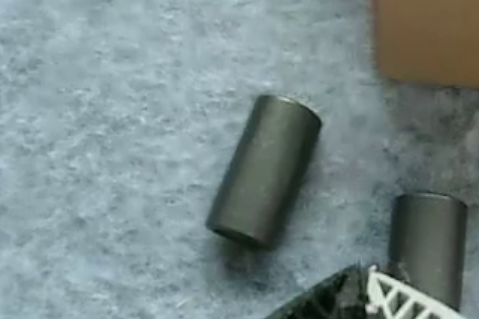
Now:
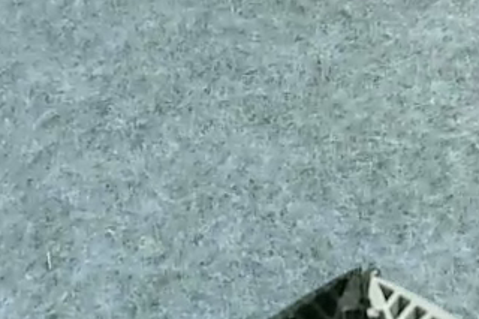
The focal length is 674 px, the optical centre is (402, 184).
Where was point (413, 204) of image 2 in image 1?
out of view
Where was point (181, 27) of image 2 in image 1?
out of view
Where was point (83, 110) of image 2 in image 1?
out of view
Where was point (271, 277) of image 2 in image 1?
out of view
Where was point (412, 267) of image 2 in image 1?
out of view
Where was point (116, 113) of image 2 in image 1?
out of view
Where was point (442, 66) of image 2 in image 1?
out of view
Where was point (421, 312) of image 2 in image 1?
on the gripper
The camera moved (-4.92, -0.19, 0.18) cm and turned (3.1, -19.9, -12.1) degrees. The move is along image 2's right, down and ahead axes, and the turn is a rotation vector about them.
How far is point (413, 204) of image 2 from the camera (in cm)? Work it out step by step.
Match in image 1: out of view, so can't triangulate
Depth ≈ 18.8 cm
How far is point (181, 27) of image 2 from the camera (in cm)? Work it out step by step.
Match in image 1: out of view, so can't triangulate
Depth ≈ 23.1 cm
